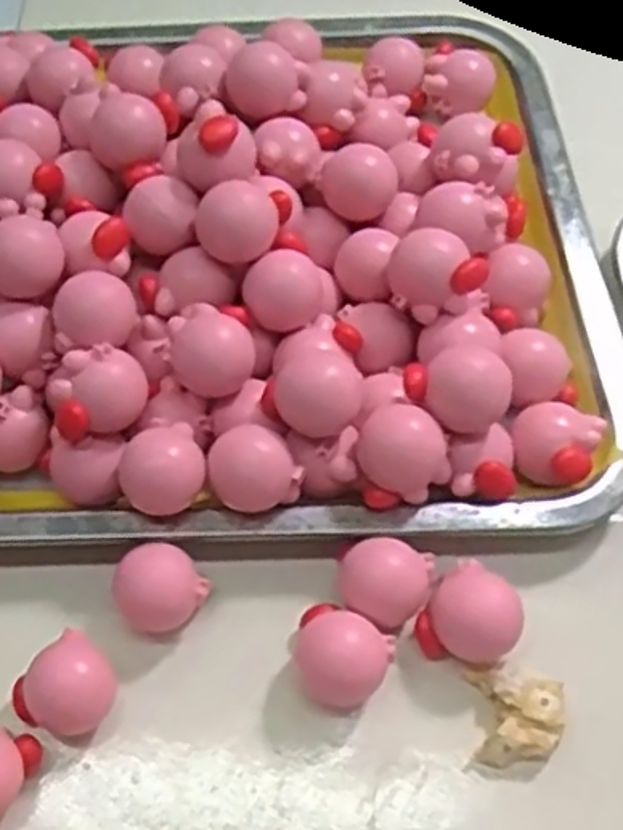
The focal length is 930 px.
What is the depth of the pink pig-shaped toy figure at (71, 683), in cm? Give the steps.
Endpoints: (90, 641), (29, 725)
Real size ~ 3.5 cm
Size in the image = sqrt((90 - 29)**2 + (725 - 641)**2) = 104 px
Depth = focal length * real size / size in the image = 930 * 3.5 / 104 = 31.3 cm
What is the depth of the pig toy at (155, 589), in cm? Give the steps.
Endpoints: (111, 587), (211, 588)
Real size ~ 3.4 cm
Size in the image = sqrt((211 - 111)**2 + (588 - 587)**2) = 100 px
Depth = focal length * real size / size in the image = 930 * 3.4 / 100 = 31.6 cm
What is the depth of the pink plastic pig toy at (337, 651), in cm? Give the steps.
Endpoints: (293, 636), (383, 680)
Real size ~ 3.3 cm
Size in the image = sqrt((383 - 293)**2 + (680 - 636)**2) = 100 px
Depth = focal length * real size / size in the image = 930 * 3.3 / 100 = 30.7 cm
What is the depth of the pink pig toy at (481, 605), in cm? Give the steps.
Endpoints: (434, 589), (518, 641)
Real size ~ 3.3 cm
Size in the image = sqrt((518 - 434)**2 + (641 - 589)**2) = 99 px
Depth = focal length * real size / size in the image = 930 * 3.3 / 99 = 31.0 cm
